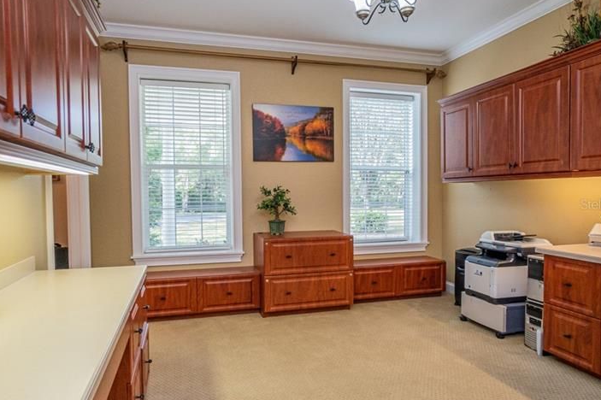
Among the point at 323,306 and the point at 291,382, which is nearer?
the point at 291,382

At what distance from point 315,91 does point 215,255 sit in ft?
7.34

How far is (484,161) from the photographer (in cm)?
360

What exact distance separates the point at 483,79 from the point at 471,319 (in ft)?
8.53

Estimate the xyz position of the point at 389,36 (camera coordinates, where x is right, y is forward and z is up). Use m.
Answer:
(0.99, 4.24, 1.82)

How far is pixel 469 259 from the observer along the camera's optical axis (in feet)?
11.9

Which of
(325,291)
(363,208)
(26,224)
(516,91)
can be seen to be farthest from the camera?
(363,208)

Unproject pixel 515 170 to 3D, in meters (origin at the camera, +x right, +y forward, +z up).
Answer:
(1.86, 3.27, 0.25)

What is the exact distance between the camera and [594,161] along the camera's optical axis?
2655mm

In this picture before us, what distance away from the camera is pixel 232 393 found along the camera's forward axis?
2401 millimetres

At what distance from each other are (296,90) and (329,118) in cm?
51

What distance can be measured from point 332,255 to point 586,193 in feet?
7.50

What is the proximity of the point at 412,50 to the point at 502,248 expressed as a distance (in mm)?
2663

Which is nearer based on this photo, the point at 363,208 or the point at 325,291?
the point at 325,291

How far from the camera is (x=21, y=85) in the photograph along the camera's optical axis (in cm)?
118

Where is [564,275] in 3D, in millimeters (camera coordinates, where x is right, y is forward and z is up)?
(1897, 2720, -544)

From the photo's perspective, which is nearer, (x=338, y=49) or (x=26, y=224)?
(x=26, y=224)

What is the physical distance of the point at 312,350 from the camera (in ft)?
10.1

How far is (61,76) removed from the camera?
5.16 ft

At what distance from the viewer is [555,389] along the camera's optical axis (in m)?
2.42

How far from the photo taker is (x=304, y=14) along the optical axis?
3683 mm

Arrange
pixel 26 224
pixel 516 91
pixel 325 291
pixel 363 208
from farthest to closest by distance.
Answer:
pixel 363 208 > pixel 325 291 > pixel 516 91 > pixel 26 224

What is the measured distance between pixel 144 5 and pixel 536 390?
4.32 meters
